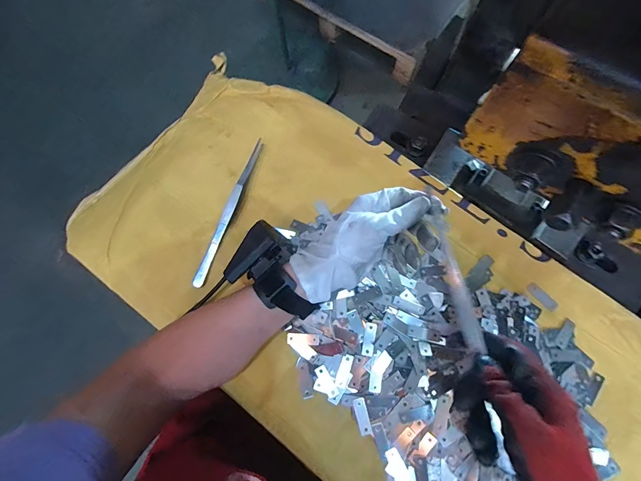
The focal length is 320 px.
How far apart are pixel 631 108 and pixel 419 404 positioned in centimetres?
29.8

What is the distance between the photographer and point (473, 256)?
37.8 cm

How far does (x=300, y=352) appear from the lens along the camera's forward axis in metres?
0.349

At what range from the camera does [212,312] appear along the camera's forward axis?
12.28 inches

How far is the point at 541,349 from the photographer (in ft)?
1.126

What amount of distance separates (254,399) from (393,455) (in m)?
0.154

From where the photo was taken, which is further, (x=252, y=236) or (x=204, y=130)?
(x=204, y=130)

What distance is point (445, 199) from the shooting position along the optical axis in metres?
0.385

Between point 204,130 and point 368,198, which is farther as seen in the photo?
point 204,130

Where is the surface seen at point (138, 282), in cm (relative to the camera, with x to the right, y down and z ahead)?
(-21.8, 5.0, 38.4)

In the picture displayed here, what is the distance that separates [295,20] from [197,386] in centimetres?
113.5

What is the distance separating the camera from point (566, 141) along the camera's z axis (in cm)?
19.2

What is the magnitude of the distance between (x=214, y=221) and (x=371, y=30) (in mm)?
1066

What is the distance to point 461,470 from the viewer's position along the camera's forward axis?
323 millimetres

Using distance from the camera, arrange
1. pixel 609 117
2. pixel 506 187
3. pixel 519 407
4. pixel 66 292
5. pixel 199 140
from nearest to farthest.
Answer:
pixel 609 117
pixel 519 407
pixel 506 187
pixel 199 140
pixel 66 292

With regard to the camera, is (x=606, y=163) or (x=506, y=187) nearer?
(x=606, y=163)

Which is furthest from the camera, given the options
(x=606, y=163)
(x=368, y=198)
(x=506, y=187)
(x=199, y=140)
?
(x=199, y=140)

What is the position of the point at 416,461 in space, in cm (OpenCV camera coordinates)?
(9.8, 22.4, 32.4)

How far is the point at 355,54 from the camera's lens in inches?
45.56

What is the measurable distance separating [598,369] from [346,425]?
27.8 centimetres

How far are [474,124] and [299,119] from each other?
9.58 inches

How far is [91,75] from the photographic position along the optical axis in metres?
1.051

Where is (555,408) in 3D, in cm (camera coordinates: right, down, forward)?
(16.6, 11.8, 22.6)
